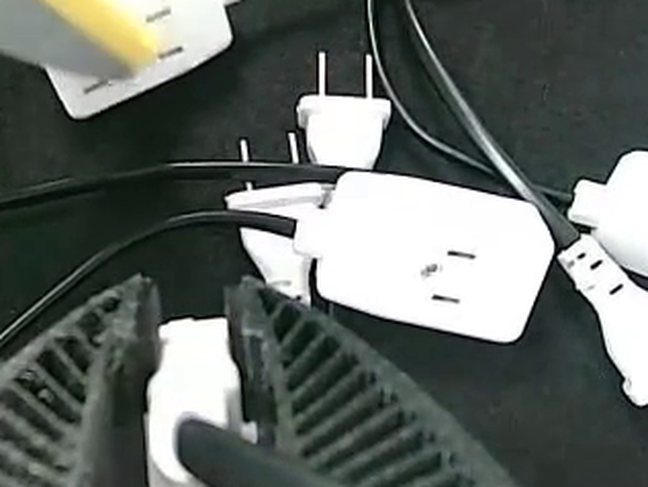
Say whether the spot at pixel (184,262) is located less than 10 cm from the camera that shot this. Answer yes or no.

No.

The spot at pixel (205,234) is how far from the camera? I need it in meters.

I'd estimate 0.232 m.

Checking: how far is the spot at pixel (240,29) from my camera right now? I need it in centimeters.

I'd say 25.3 cm.

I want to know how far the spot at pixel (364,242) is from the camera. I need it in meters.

0.210 m, roughly.

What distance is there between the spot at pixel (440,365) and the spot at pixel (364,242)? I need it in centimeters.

approx 3.6 cm

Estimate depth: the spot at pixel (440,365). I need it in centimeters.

22.3 cm, roughly.

